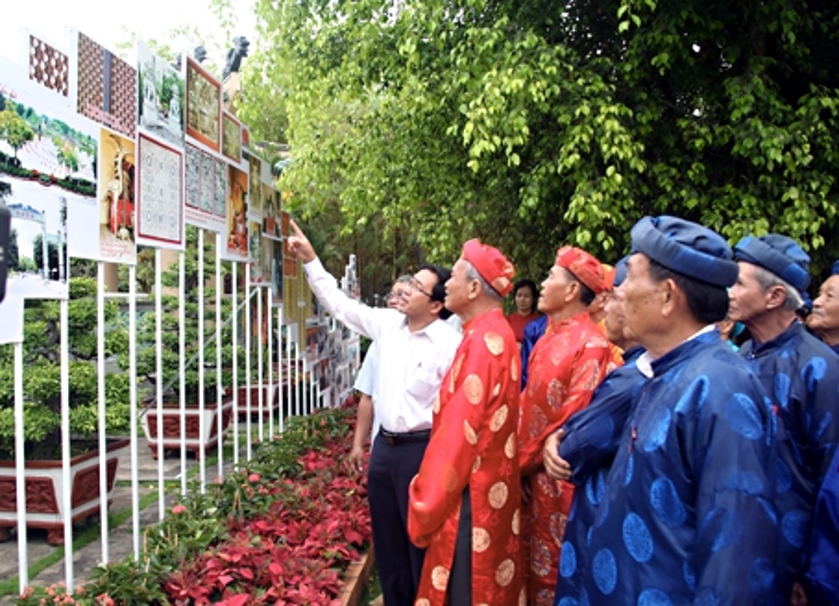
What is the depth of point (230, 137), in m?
4.559
